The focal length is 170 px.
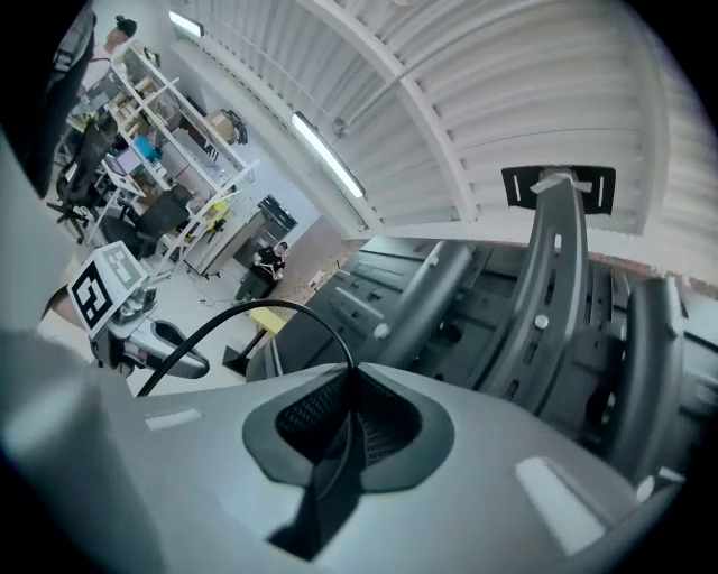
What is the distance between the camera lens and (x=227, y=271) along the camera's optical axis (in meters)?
3.913

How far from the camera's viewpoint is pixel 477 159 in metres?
0.987

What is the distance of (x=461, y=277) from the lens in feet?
0.526

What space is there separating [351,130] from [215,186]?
5.487ft

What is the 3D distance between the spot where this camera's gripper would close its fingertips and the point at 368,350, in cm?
4.9

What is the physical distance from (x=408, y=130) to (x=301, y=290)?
258.5cm

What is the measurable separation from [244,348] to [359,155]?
118.90 inches

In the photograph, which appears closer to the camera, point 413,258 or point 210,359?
point 413,258

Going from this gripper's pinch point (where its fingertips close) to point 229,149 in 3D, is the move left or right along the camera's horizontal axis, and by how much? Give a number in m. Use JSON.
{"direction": "left", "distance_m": 1.435}

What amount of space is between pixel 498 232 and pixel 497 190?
36.6cm

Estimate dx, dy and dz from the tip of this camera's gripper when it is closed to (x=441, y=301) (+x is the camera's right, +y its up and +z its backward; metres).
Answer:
(0.089, 0.035, -0.045)

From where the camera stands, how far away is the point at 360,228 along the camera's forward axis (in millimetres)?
2876

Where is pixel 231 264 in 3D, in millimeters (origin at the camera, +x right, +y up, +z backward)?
(-3312, 495, -3938)

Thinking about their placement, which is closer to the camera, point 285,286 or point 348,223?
point 348,223

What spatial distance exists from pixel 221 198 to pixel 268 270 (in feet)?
5.780

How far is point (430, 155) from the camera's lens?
1.255m

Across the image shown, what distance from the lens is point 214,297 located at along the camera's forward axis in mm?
2569

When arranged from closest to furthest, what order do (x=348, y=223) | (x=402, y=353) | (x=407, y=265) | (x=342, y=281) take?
1. (x=402, y=353)
2. (x=407, y=265)
3. (x=342, y=281)
4. (x=348, y=223)

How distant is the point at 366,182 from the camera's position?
6.947 ft

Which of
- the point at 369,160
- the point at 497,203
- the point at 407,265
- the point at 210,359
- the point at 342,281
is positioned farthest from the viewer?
the point at 369,160

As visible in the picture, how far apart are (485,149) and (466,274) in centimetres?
147.7

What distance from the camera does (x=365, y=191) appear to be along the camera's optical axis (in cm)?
172.1

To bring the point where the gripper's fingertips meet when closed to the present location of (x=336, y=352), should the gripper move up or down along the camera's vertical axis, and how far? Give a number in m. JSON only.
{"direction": "down", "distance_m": 0.091}

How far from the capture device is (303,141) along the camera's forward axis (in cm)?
204.2

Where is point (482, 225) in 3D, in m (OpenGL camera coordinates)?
(1.118, 0.499, -1.251)

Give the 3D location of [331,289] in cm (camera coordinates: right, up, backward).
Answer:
(-7.9, -2.3, -54.5)

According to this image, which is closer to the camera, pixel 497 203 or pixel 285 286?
pixel 497 203
